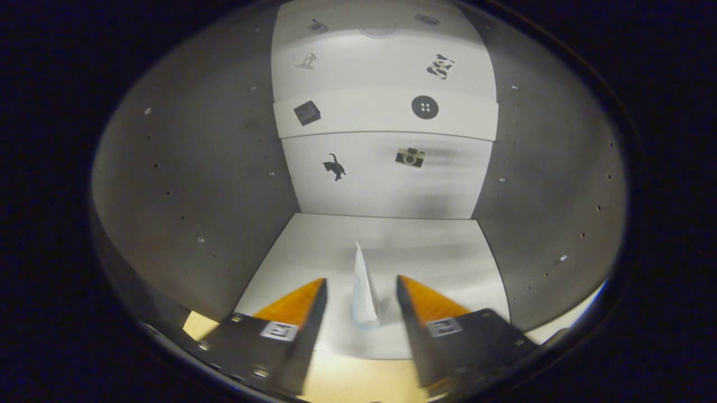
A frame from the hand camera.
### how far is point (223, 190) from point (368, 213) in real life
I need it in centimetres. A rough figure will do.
25 cm

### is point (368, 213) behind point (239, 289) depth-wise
yes

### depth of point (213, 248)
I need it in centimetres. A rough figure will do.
15 cm

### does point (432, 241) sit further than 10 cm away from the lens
yes

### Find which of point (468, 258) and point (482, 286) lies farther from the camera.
point (468, 258)

